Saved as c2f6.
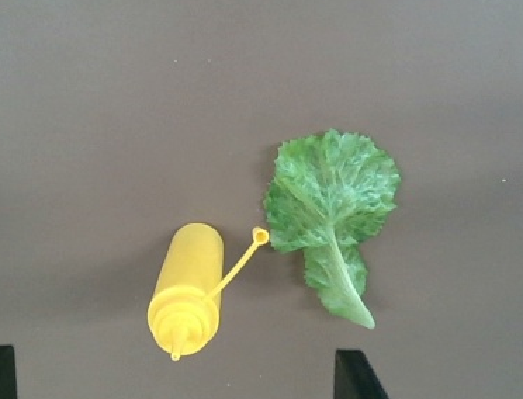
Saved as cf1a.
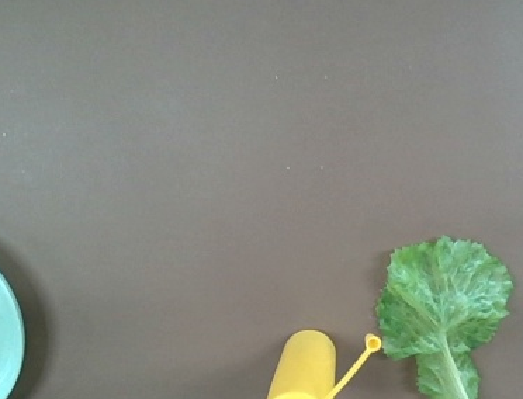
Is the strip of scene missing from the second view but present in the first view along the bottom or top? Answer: bottom
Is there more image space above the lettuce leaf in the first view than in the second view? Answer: no
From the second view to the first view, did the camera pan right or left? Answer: right
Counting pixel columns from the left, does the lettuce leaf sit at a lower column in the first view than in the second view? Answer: yes
